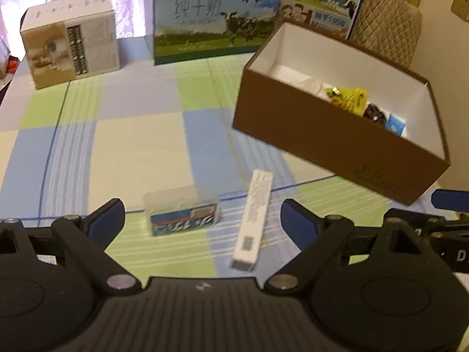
The width of the long white box seen at column 254, row 220 is 0.028 meters.
When the long white box seen at column 254, row 220 and the brown box seen at column 329, row 136 are compared by distance to the camera, the closer is the long white box.
Straight-line distance, the white-and-tan box seen at column 70, row 40 to the brown box seen at column 329, row 136: 0.464 meters.
As far as I can tell, the white-and-tan box seen at column 70, row 40 is 0.443 meters from the camera.
